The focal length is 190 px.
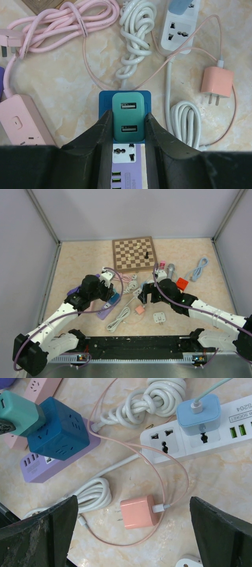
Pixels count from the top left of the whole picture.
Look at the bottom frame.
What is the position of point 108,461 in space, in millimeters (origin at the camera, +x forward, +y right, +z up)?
(313, -28, 19)

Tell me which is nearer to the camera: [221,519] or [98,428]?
[221,519]

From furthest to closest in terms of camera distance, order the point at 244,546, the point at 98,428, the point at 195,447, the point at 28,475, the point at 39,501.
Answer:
1. the point at 39,501
2. the point at 28,475
3. the point at 98,428
4. the point at 195,447
5. the point at 244,546

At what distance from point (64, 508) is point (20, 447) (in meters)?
0.323

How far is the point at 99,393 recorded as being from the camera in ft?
1.087

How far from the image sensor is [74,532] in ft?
1.090

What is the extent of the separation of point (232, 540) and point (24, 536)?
0.090 m

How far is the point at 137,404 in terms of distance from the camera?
9.81 inches

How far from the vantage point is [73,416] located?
273 millimetres

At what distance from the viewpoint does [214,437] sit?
0.705ft

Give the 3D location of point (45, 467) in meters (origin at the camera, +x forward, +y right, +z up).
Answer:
(0.333, -0.138, 0.010)

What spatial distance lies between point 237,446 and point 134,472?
0.145 metres

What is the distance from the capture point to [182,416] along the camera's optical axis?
0.628 feet

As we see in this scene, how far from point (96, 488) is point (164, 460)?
0.382 feet

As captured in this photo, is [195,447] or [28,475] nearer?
[195,447]

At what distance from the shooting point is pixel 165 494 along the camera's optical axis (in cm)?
26.6

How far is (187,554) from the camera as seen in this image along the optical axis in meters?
0.247
